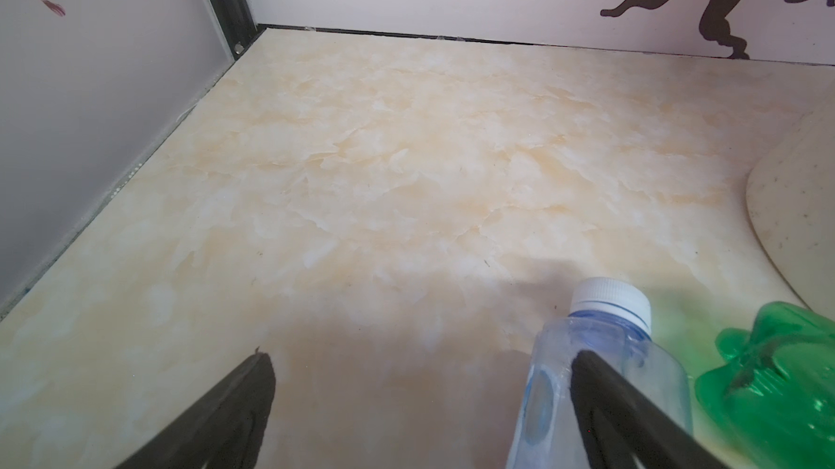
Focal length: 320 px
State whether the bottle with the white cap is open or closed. Closed, with its cap on.
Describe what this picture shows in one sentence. Two dark gripper fingers reach over a cream, marble-patterned surface with a clear plastic bottle, a shiny translucent green object and part of a rounded off-white object on the right, and pale walls behind.
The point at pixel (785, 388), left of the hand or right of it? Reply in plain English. I'd say right.
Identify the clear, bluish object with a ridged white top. It is a plastic bottle with a white screw cap.
